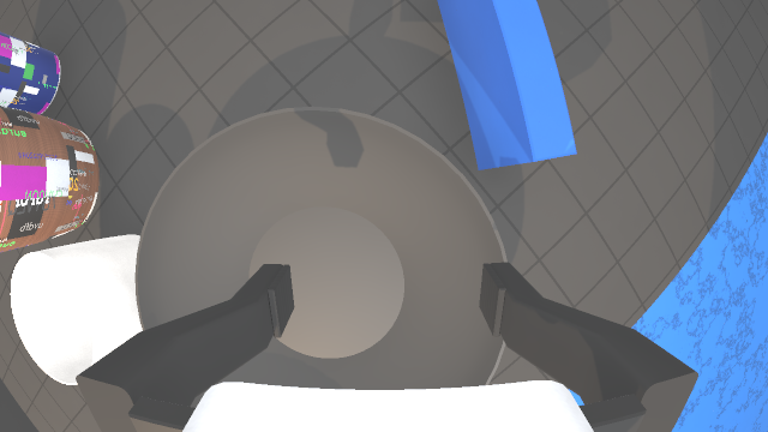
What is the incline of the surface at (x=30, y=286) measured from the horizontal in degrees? 90 degrees
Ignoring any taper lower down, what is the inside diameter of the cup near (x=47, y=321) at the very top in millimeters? 66 mm
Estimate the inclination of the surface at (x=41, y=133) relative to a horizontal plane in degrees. 88 degrees
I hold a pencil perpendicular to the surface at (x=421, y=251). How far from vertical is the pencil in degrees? 42 degrees
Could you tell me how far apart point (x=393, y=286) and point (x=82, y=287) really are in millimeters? 163 mm
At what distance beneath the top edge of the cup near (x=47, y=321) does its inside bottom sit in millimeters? 77 mm
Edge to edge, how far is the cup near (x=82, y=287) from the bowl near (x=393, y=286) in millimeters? 6 mm
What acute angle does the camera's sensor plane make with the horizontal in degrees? 5 degrees
